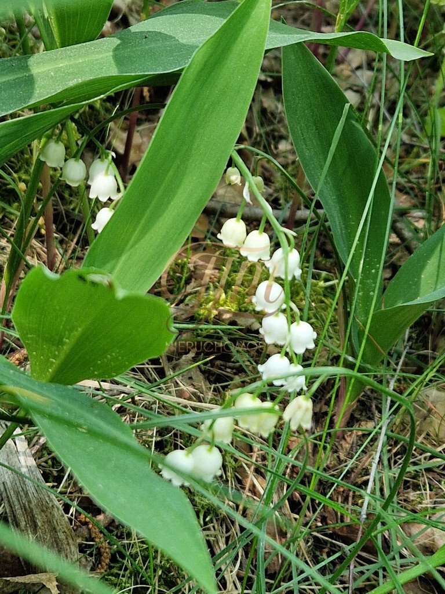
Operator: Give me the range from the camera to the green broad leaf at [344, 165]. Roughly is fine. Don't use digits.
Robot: twenty-eight centimetres
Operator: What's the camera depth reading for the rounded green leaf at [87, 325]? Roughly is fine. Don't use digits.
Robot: twenty centimetres
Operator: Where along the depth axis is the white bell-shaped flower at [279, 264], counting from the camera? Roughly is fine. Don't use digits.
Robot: twenty-three centimetres
